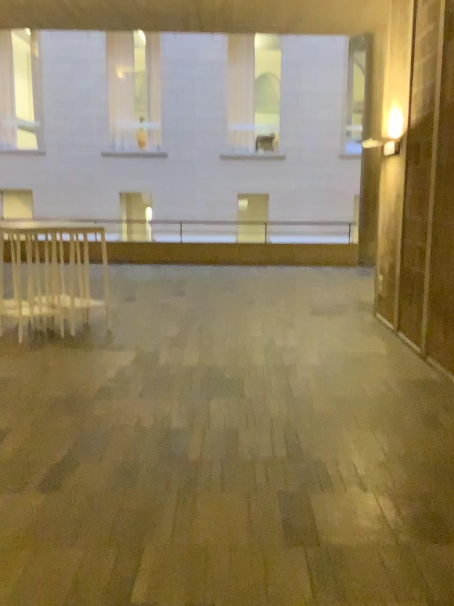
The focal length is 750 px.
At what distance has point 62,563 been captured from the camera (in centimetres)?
319

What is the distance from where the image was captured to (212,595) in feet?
9.64

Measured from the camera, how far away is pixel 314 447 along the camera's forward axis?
15.2 ft

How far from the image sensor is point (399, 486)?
13.2 feet

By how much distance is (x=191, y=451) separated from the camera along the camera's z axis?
4566mm

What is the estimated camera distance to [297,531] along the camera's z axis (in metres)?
3.49

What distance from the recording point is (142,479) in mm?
4129

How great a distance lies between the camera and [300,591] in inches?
117

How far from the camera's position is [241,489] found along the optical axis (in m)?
3.99
